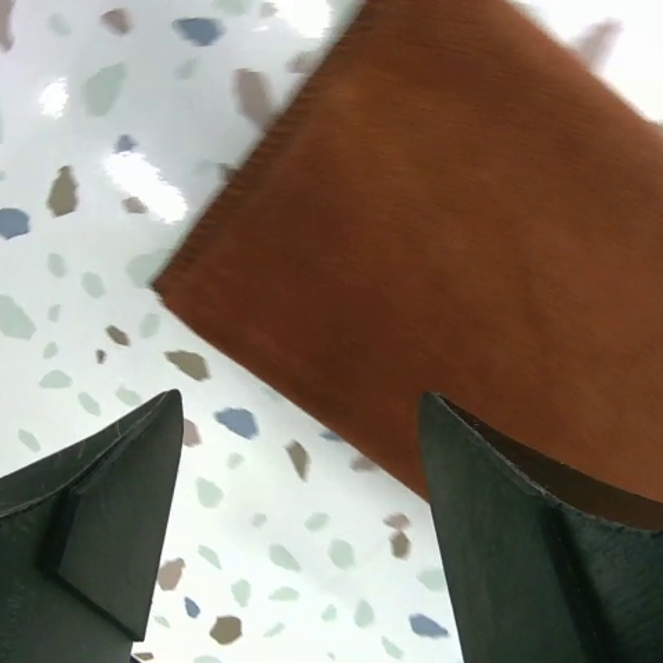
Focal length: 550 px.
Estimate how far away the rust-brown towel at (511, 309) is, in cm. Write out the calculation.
Real size ~ 15.2 cm
Edge pixels: (389, 470), (651, 126)
Size in the image = sqrt((651 - 389)**2 + (470 - 126)**2) = 432 px
Distance from the camera = focal length * real size / size in the image = 550 * 15.2 / 432 = 19.4 cm
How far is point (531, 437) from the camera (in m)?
0.207
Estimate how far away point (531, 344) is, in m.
0.197
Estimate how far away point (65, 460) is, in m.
0.094
